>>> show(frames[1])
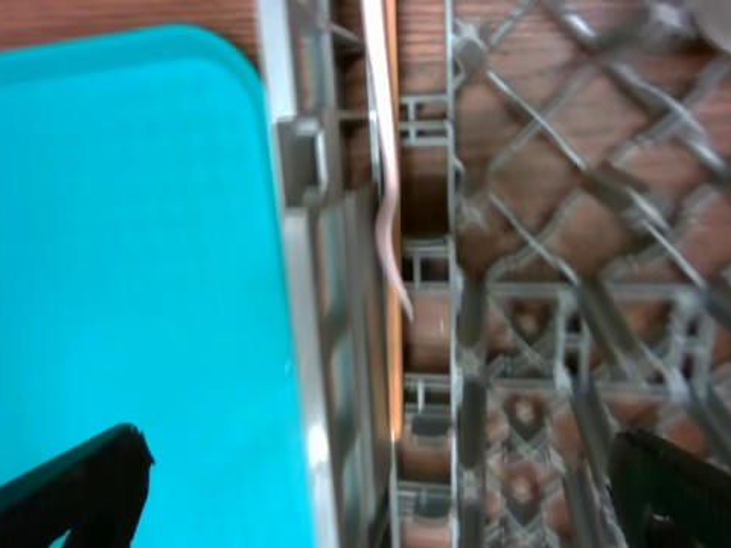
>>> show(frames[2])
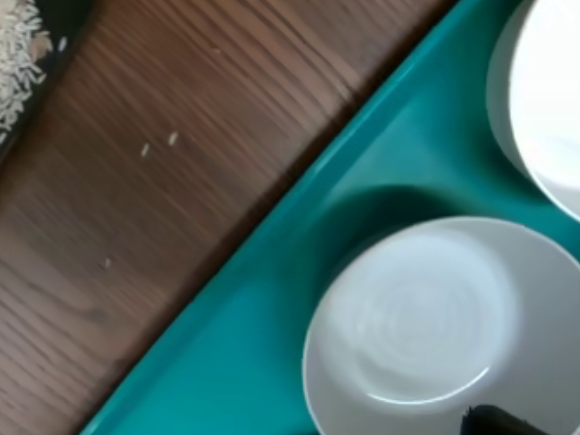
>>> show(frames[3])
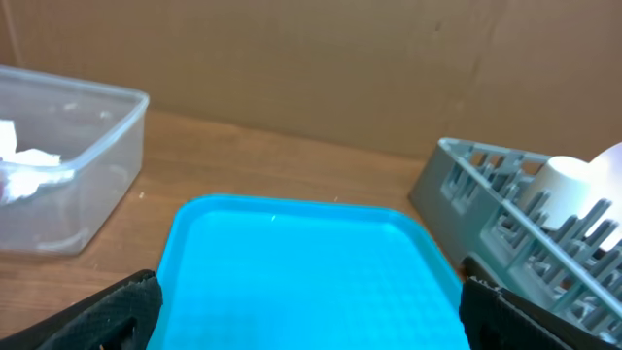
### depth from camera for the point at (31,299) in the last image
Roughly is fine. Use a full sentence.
Relative to the camera, the point at (31,299) in the last image sits at a depth of 24 centimeters.

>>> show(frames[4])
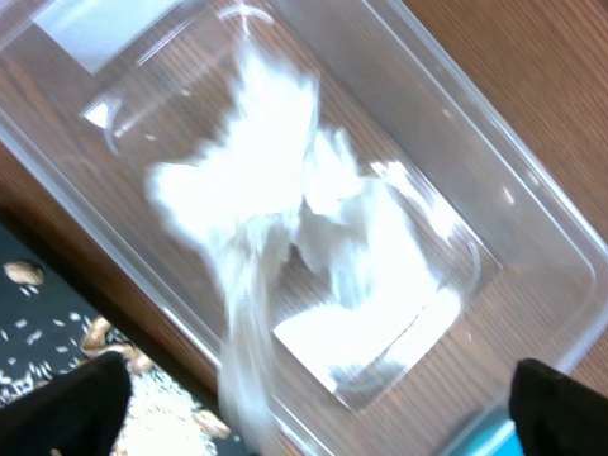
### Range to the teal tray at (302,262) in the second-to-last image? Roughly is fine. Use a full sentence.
The teal tray at (302,262) in the second-to-last image appears at a camera distance of 33 centimeters.

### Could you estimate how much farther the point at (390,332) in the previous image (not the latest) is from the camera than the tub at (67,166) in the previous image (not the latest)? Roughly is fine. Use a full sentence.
The additional distance from the camera to the point at (390,332) in the previous image (not the latest), beyond the tub at (67,166) in the previous image (not the latest), is 5 centimeters.

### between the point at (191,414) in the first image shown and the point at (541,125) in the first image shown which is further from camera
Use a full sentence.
Depth comparison of the point at (191,414) in the first image shown and the point at (541,125) in the first image shown: the farther is the point at (191,414) in the first image shown.

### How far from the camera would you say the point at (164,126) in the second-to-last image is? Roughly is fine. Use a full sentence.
The point at (164,126) in the second-to-last image is at a depth of 53 centimeters.

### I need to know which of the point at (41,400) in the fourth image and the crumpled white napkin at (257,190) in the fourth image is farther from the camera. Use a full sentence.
From the camera's viewpoint, the farther of the point at (41,400) in the fourth image and the crumpled white napkin at (257,190) in the fourth image is the crumpled white napkin at (257,190) in the fourth image.

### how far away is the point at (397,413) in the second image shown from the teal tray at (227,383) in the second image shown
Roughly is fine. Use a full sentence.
The 3D distance between the teal tray at (227,383) in the second image shown and the point at (397,413) in the second image shown comes to 8 centimeters.

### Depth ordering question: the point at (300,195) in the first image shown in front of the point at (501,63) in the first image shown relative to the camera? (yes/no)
yes

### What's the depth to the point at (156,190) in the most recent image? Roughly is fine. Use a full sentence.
The camera is separated from the point at (156,190) in the most recent image by 29 centimeters.

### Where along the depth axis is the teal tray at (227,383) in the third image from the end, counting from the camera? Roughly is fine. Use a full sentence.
By my estimate, the teal tray at (227,383) in the third image from the end is 28 centimeters from the camera.

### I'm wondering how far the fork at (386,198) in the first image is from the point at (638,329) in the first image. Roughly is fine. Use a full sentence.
The distance of the point at (638,329) in the first image from the fork at (386,198) in the first image is about 14 centimeters.

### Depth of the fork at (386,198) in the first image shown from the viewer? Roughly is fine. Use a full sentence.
The fork at (386,198) in the first image shown is at a depth of 23 centimeters.

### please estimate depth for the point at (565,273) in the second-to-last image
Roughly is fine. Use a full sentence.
The point at (565,273) in the second-to-last image appears at a camera distance of 28 centimeters.

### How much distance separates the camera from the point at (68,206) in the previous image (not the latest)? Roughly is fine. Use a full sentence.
Looking through the camera, the point at (68,206) in the previous image (not the latest) is about 25 centimeters away.

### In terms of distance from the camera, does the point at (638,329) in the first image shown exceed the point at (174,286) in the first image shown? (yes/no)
no

